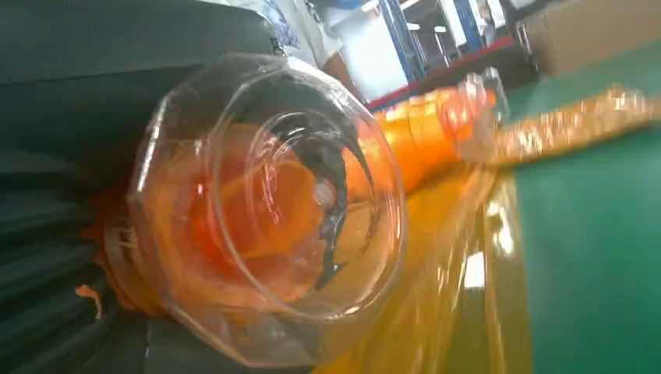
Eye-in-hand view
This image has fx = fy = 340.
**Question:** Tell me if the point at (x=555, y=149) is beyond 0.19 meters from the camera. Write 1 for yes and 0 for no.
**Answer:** 1

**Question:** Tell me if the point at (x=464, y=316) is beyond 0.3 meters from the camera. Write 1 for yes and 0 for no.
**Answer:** 0

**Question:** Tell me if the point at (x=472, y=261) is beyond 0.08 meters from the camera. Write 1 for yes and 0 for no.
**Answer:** 1

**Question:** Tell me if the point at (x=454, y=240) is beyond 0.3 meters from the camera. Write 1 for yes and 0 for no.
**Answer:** 0

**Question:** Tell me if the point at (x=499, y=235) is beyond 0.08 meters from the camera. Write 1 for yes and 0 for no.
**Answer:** 1

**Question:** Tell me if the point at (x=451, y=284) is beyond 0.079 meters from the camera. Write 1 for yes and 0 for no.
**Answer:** 1

